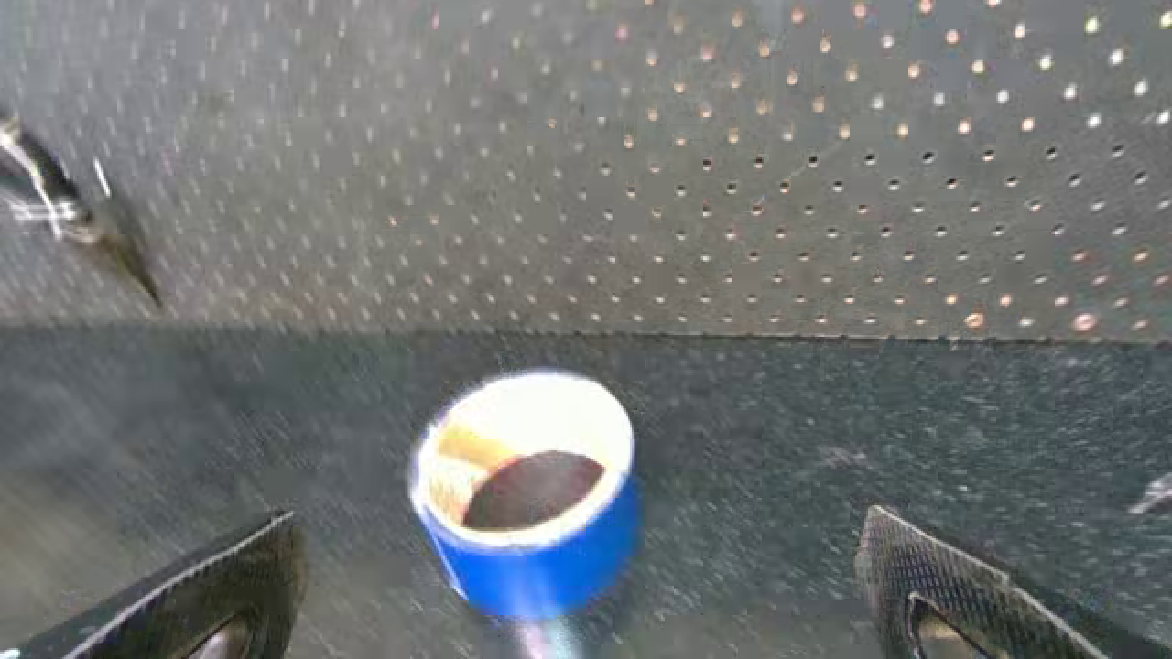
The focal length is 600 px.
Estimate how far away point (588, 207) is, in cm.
32.3
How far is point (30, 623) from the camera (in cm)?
25.9
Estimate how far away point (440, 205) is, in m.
0.340
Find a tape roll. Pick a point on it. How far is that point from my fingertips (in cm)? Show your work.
Where the fingertips would meet: pixel (584, 519), depth ≈ 9.9 cm
Tape roll: pixel (531, 568), depth ≈ 21.2 cm
Ahead = object depth - fingertip depth = 21.2 - 9.9 = 11.3 cm
Right of the fingertips ≈ -1.8 cm
Down from the fingertips ≈ 5.2 cm
Total distance = √(ahead² + right² + down²) = √(11.3² + (-1.8)² + 5.2²) = 12.6 cm
